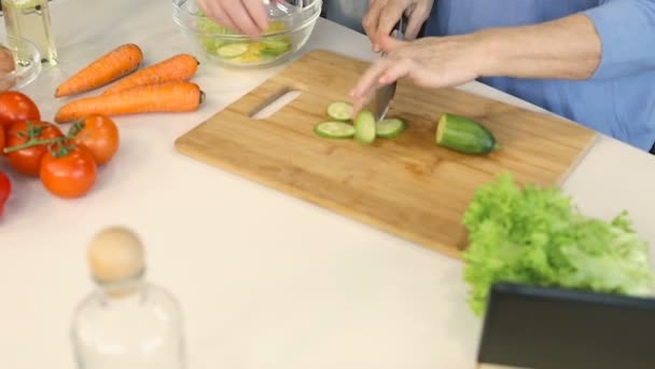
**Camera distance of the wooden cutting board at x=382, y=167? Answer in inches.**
Estimated at 55.2 in.

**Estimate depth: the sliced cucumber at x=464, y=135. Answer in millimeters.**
Approximately 1410 mm.

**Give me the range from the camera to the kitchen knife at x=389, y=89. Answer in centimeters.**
That's 150.1 cm.

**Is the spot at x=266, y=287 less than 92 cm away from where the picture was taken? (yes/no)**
no

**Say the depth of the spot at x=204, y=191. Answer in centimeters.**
That's 137.8 cm.

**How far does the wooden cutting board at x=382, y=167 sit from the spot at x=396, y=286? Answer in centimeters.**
About 19.1 cm apart.

